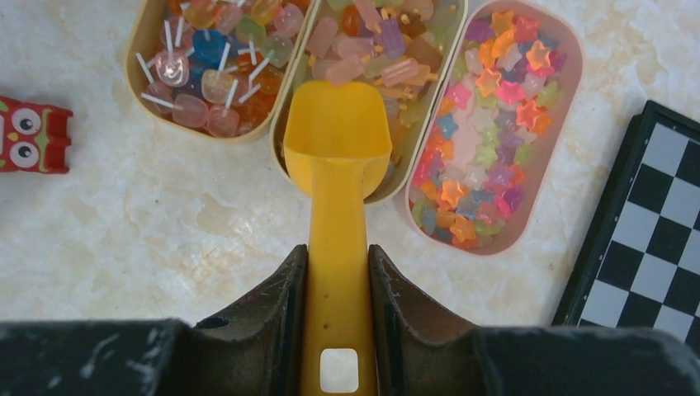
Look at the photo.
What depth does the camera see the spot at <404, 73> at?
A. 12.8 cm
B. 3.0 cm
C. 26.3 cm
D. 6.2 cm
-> C.
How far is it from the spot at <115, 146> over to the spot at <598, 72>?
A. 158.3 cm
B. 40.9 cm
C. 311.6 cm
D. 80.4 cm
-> B.
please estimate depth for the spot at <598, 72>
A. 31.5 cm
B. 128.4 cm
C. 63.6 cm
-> A.
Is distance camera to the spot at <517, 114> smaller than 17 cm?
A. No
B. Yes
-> A.
